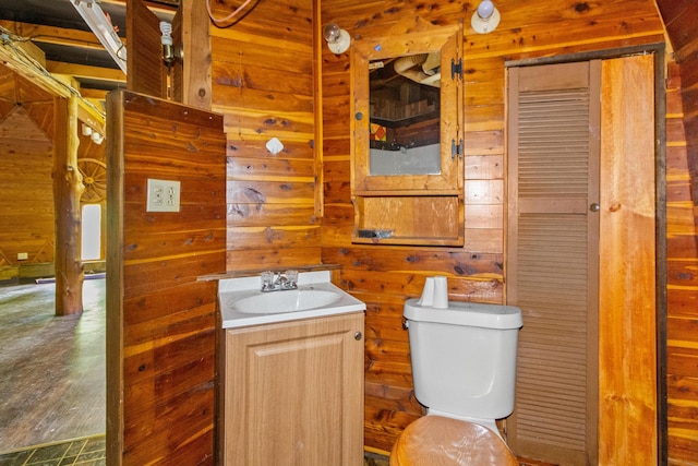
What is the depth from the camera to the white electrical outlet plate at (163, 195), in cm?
118.8
